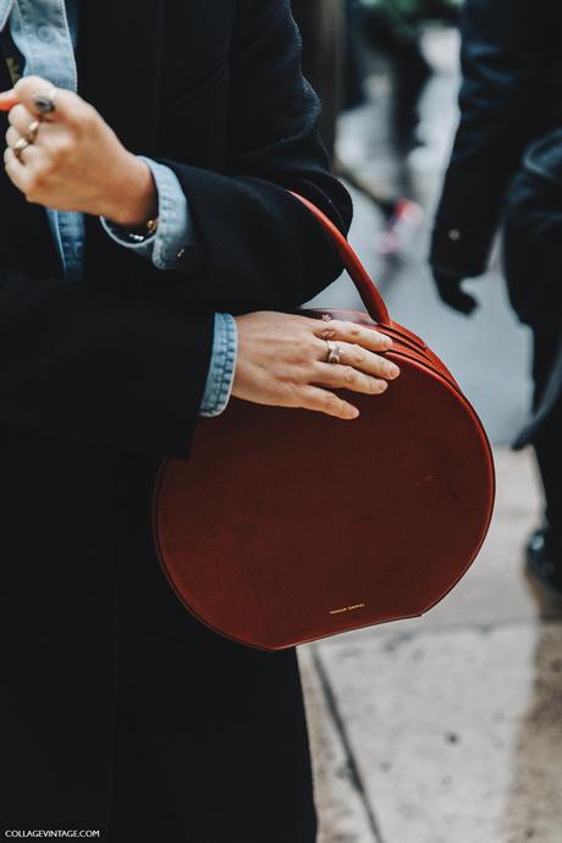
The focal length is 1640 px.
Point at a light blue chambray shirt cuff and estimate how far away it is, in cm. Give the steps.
Position in the image: (167, 222)
Endpoints: (160, 268), (166, 166)
Size in the image = √((166 − 160)² + (268 − 166)²) = 102 px
Physical size ≈ 8.7 cm
Depth = focal length × physical size / size in the image = 1640 × 8.7 / 102 = 139.9 cm
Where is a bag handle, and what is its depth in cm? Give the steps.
Position in the image: (352, 266)
Endpoints: (292, 191), (390, 326)
Size in the image = √((390 − 292)² + (326 − 191)²) = 167 px
Physical size ≈ 15.5 cm
Depth = focal length × physical size / size in the image = 1640 × 15.5 / 167 = 152.2 cm
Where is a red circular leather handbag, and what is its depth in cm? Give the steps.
Position in the image: (330, 501)
Endpoints: (183, 600), (469, 406)
Size in the image = √((469 − 183)² + (600 − 406)²) = 346 px
Physical size ≈ 33.2 cm
Depth = focal length × physical size / size in the image = 1640 × 33.2 / 346 = 157.4 cm
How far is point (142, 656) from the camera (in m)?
1.645
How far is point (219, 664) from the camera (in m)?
1.682
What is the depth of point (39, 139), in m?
1.300
